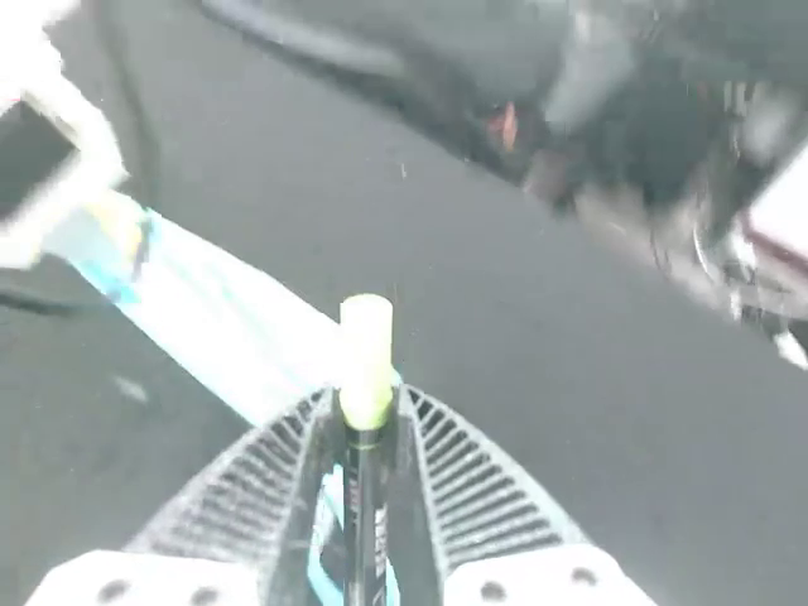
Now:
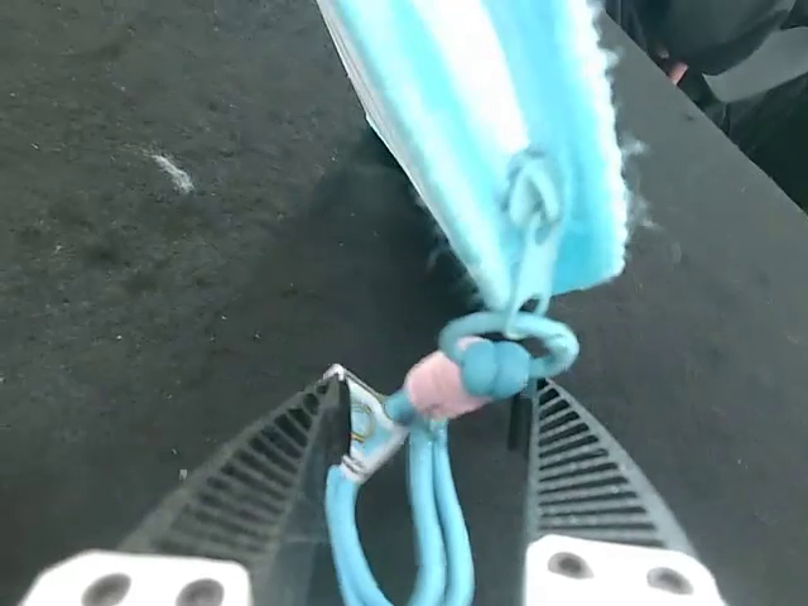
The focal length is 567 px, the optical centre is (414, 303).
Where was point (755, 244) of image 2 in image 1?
[545, 265]
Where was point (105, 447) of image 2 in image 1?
hidden
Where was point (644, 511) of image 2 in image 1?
on the gripper
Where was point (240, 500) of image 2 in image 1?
on the gripper
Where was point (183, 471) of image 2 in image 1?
hidden
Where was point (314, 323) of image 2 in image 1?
hidden
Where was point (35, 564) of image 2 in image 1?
out of view
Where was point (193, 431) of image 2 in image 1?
hidden
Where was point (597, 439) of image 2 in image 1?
on the gripper
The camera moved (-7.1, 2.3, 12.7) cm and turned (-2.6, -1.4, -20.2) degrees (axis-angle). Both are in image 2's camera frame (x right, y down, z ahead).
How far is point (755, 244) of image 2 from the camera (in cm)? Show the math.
In image 1: (545, 265)
Lens distortion: small
With the camera's turn undone = (545, 265) rotated by (2.6, 1.4, 20.2) degrees = (569, 290)
Disparity in x = 569 - 755 = -186 px
Pixels from centre = 569 - 414 = 155 px
Depth = (focal length * move right - pixels from centre * move ahead) / disparity = (567 * (-7.1) - 155 * 12.7) / (-186) = (-4025.7 - 1968.5) / (-186) = -5994.2 / (-186) = 32.2 cm
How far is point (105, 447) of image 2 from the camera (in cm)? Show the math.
In image 1: hidden, so can't triangulate
Depth ~ 18.5 cm
